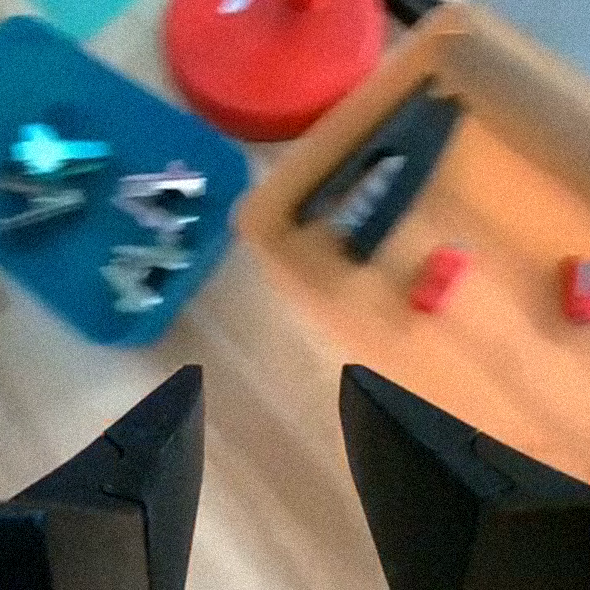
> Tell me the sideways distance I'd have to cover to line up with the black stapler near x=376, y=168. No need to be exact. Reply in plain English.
The side-to-side move that centers the gripper on the black stapler near x=376, y=168 is 74 millimeters right.
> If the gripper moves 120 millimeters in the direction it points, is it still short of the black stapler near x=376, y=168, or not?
yep
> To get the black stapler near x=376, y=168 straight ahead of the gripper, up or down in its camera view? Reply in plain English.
The gripper, to aim squarely at the black stapler near x=376, y=168, must move in the image up.
